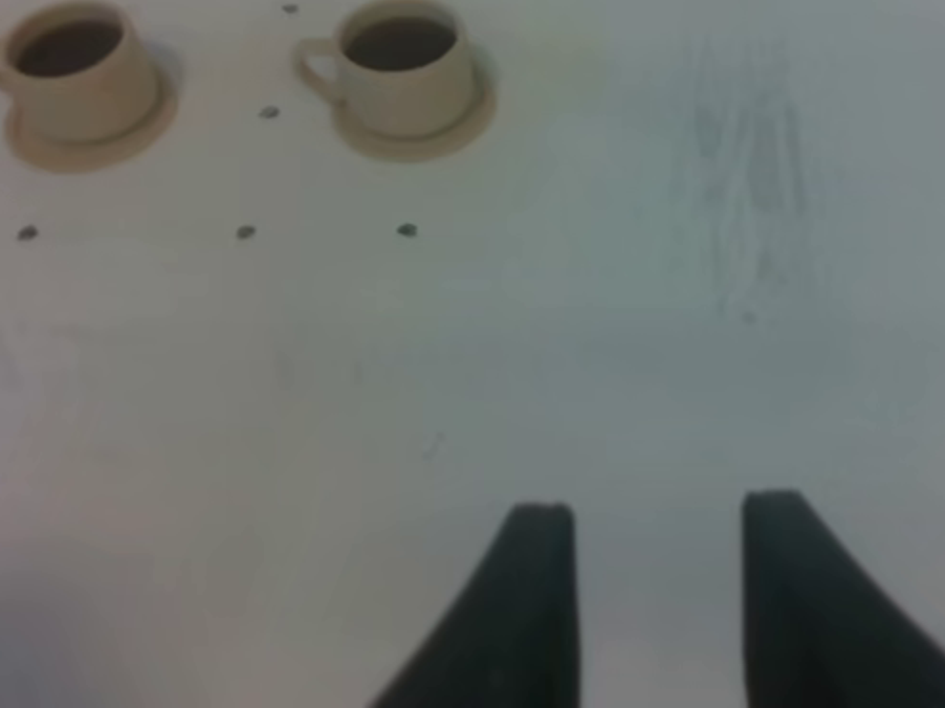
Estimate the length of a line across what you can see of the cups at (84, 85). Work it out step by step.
Actual size ≈ 6.3 cm
Opposite edges: (41, 11), (114, 137)
Size in the image = √((114 − 41)² + (137 − 11)²) = 146 px
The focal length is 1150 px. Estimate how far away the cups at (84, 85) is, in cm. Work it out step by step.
Depth = focal length × actual size ÷ size in the image = 1150 × 6.3 ÷ 146 = 49.6 cm
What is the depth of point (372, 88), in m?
0.47
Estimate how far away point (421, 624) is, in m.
0.36
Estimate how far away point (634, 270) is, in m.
0.46
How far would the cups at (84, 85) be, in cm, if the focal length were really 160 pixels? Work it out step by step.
Depth = focal length × actual size ÷ size in the image = 160 × 6.3 ÷ 146 = 6.9 cm
